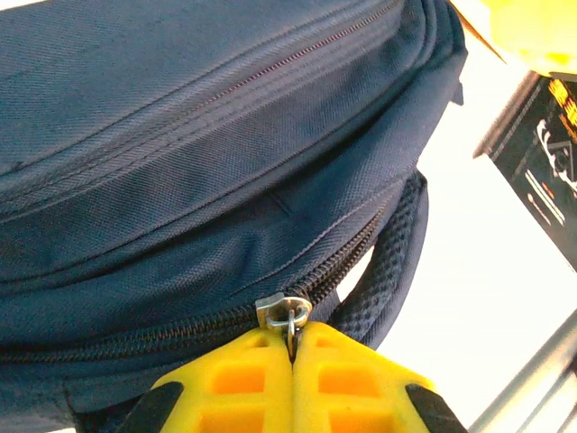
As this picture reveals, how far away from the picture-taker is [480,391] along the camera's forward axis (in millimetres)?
260

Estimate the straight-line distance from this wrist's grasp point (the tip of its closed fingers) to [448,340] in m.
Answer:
0.209

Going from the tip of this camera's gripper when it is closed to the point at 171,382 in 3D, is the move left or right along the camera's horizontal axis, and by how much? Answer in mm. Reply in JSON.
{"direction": "left", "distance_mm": 23}

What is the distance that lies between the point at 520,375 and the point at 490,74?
11.01 inches

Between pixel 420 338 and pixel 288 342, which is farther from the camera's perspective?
pixel 420 338

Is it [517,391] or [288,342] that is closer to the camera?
[288,342]

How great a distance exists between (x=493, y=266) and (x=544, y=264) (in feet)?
0.239

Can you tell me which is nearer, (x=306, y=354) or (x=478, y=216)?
(x=306, y=354)

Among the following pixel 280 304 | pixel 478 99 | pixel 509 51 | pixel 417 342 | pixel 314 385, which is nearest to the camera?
pixel 314 385

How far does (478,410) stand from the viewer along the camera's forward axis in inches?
10.06

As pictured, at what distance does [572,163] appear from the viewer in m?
0.357

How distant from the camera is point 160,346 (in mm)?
104

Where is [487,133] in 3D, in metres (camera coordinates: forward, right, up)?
(0.326, 0.186, 0.078)

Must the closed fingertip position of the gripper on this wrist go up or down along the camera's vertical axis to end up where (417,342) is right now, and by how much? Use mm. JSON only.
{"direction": "down", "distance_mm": 54}

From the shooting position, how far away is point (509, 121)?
33.3 centimetres

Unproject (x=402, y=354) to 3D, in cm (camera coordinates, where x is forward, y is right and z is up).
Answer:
(23.7, 7.7, -9.4)

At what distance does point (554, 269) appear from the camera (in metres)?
0.331

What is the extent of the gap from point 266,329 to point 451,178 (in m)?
0.257

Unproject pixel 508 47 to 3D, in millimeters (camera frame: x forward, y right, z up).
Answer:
(146, 92, 71)

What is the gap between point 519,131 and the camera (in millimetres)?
332

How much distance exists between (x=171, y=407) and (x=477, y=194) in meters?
0.311

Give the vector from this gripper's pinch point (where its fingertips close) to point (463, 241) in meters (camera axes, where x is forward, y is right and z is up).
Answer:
(0.191, 0.142, 0.014)

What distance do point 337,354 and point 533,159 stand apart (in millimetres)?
350

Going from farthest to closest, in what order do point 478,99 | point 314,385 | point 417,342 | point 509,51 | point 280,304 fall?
point 478,99, point 417,342, point 509,51, point 280,304, point 314,385

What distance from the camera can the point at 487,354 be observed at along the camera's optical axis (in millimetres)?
271

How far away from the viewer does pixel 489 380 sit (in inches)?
10.49

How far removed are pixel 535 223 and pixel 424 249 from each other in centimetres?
14.8
